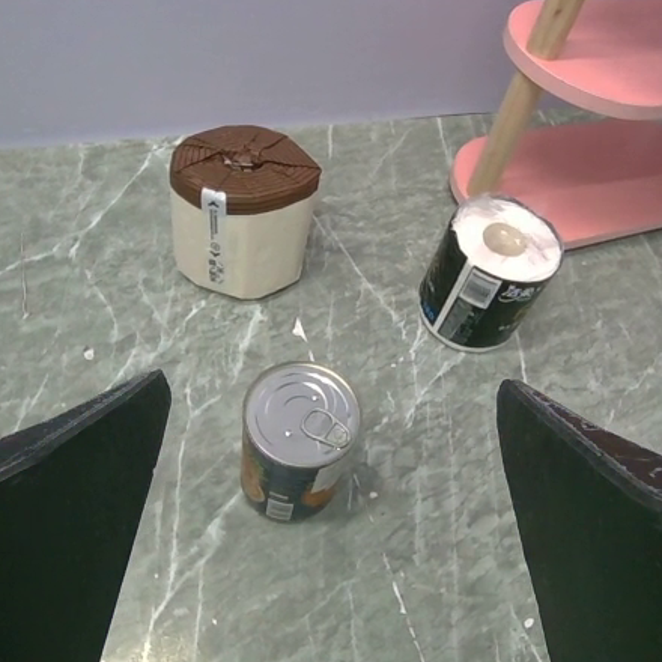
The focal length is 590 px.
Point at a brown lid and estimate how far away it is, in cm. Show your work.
Location: (256, 166)
Endpoints: (170, 170), (319, 170)
Size in pixels = 319 - 170 = 149 px
Physical size: about 12.0 cm
Depth = focal length * physical size / size in pixels = 590 * 12.0 / 149 = 47.5 cm
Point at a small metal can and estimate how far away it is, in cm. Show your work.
Location: (303, 419)
Endpoints: (242, 440), (352, 444)
Size in pixels = sqrt((352 - 242)^2 + (444 - 440)^2) = 110 px
Physical size: about 6.7 cm
Depth = focal length * physical size / size in pixels = 590 * 6.7 / 110 = 35.9 cm
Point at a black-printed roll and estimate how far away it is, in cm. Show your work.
Location: (497, 258)
Endpoints: (445, 342), (526, 208)
Size in pixels = sqrt((526 - 445)^2 + (342 - 208)^2) = 157 px
Physical size: about 13.9 cm
Depth = focal length * physical size / size in pixels = 590 * 13.9 / 157 = 52.2 cm
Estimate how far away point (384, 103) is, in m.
0.733
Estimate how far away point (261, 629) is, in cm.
38.8
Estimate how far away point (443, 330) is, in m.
0.541
